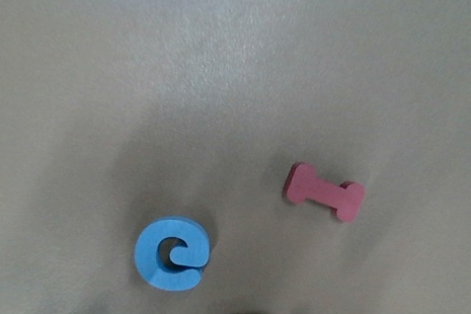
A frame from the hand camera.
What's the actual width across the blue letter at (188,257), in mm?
Just about 31 mm.
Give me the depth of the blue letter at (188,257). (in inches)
6.6 in, roughly.
